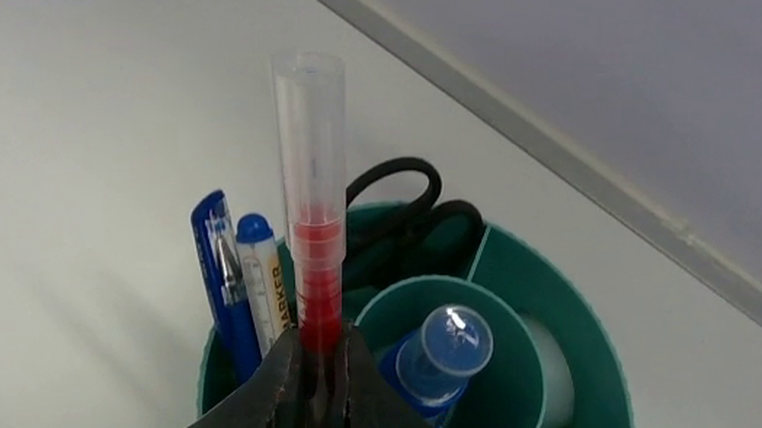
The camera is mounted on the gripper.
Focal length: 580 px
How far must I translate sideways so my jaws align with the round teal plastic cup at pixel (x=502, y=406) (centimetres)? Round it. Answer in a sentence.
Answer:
The lateral move that lines the hand up with the round teal plastic cup at pixel (x=502, y=406) is 6cm right.
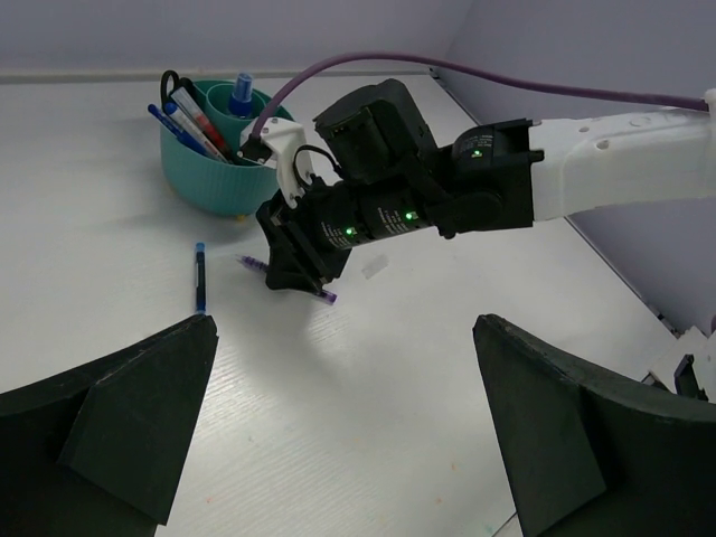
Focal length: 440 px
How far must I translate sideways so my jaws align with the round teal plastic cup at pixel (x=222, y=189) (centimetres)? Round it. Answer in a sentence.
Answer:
The lateral move that lines the hand up with the round teal plastic cup at pixel (x=222, y=189) is 14cm left.
